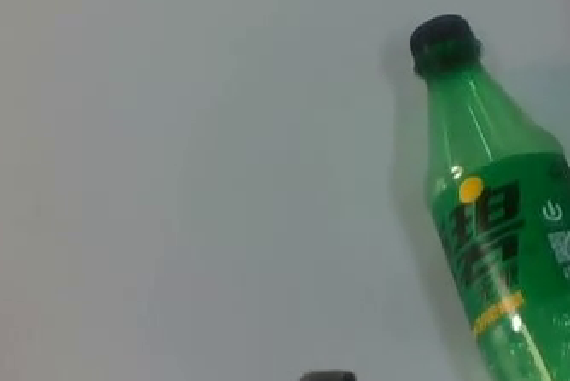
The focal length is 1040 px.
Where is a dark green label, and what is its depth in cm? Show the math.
Pixel: (512, 221)
Opposite edges: (494, 163), (542, 300)
Size in pixels = √((542 − 494)² + (300 − 163)²) = 145 px
Real size ≈ 5.7 cm
Depth = focal length × real size / size in pixels = 1040 × 5.7 / 145 = 40.9 cm
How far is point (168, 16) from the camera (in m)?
0.498
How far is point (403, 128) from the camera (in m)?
0.478
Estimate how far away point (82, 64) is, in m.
0.482
